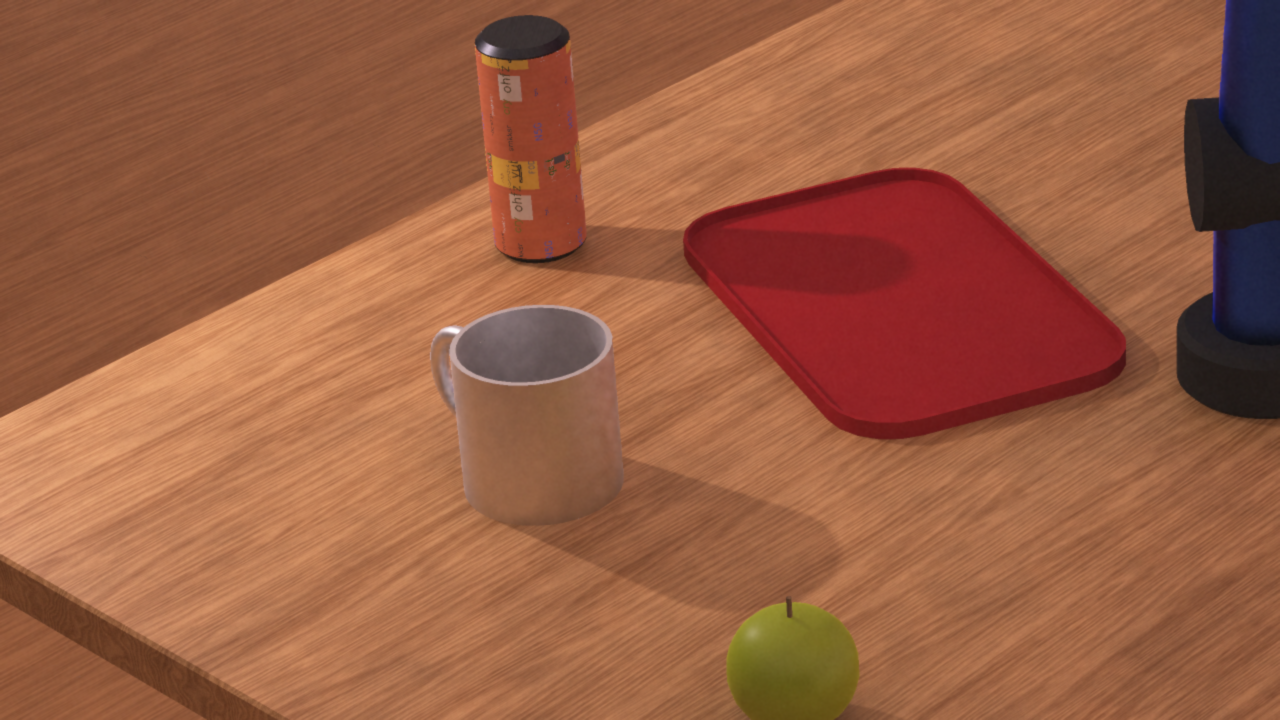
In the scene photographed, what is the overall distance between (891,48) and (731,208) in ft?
0.810

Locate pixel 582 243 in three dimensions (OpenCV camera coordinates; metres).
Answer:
(-0.033, -0.066, 2.109)

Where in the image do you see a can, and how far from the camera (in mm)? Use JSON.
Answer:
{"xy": [531, 138], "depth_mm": 2058}

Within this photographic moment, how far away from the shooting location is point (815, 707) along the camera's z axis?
1.659 m

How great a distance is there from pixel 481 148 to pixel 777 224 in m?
2.113

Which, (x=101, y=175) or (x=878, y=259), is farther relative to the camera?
(x=101, y=175)

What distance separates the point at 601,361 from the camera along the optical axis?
6.018ft

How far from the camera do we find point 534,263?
6.895ft

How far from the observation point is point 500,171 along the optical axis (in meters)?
2.076

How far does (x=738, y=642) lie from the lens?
1.672m

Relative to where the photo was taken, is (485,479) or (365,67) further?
(365,67)

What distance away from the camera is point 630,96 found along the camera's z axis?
4.300 metres

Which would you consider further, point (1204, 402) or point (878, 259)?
point (878, 259)

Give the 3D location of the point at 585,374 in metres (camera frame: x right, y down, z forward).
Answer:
(-0.027, 0.007, 1.826)

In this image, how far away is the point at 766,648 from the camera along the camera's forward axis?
1.659m

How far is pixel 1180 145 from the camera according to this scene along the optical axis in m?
2.175

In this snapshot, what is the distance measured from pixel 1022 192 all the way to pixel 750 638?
548 millimetres

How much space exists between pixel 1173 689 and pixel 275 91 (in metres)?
2.805
